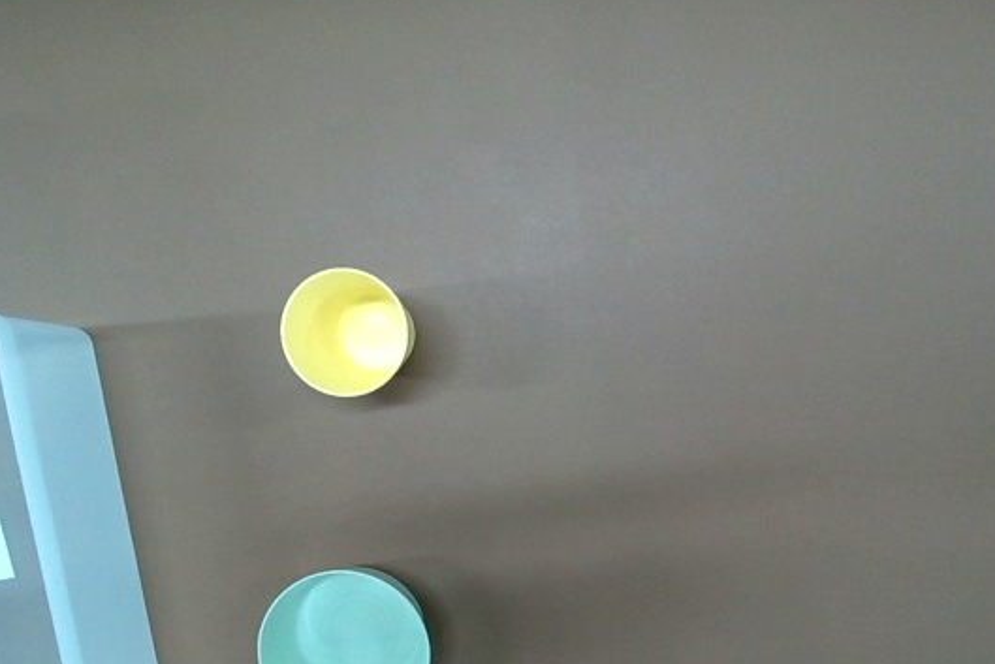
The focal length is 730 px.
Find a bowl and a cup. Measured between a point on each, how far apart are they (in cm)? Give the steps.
Bowl: pixel (345, 651), depth ≈ 54.5 cm
Cup: pixel (348, 333), depth ≈ 50.9 cm
Offset across the image ≈ 23.4 cm
Depth offset = 54.5 − 50.9 = 3.6 cm
Total distance = √(offset across the image² + depth offset²) = √(23.4² + 3.6²) = 23.7 cm
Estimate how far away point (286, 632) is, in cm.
52.9
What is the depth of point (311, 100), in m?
0.492
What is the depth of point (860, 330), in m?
0.511
